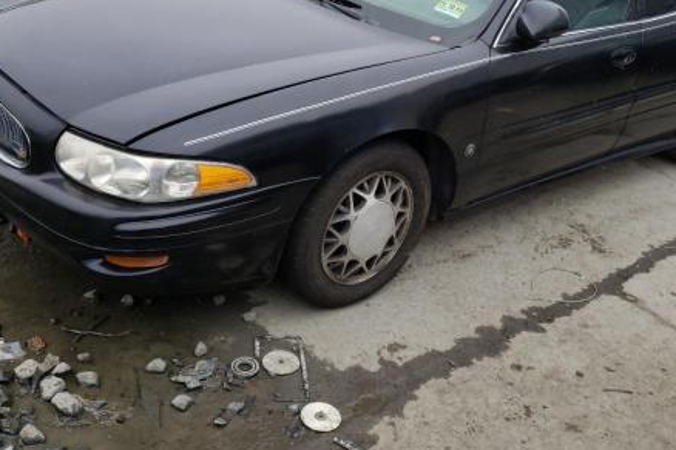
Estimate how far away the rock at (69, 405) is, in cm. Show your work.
Endpoints: (50, 402), (84, 402)
True size: about 10.6 cm
Size in the image = 84 - 50 = 34 px
Focal length: about 790 px
Distance from the camera = focal length * true size / size in the image = 790 * 10.6 / 34 = 246.3 cm
